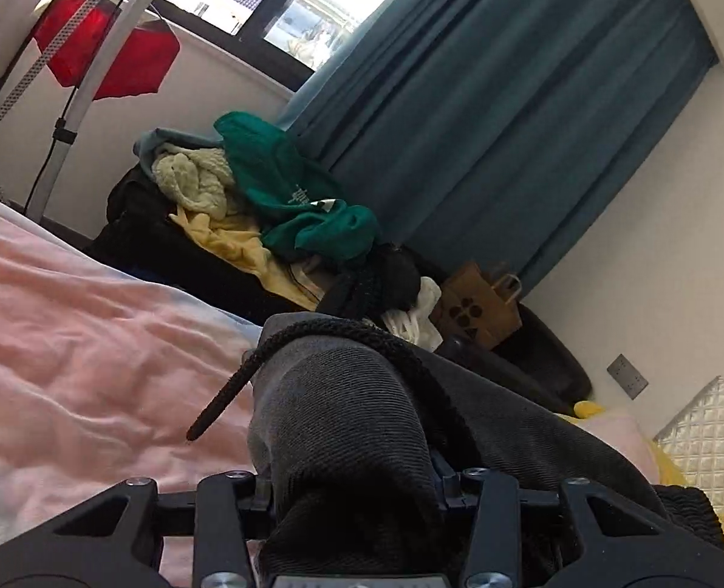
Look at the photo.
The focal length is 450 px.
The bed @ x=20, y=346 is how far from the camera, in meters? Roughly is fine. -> Around 0.3 meters.
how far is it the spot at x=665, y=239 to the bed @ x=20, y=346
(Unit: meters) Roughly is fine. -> Around 2.0 meters.
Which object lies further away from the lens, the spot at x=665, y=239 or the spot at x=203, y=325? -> The spot at x=665, y=239.
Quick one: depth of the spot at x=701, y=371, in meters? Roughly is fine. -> Around 1.2 meters.
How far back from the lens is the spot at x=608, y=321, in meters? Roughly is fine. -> Around 1.6 meters.
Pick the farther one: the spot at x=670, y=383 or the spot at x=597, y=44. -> The spot at x=597, y=44.
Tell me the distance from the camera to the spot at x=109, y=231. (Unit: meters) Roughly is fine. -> Around 1.0 meters.
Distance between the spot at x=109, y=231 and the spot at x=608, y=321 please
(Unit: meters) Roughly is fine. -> Around 1.7 meters.
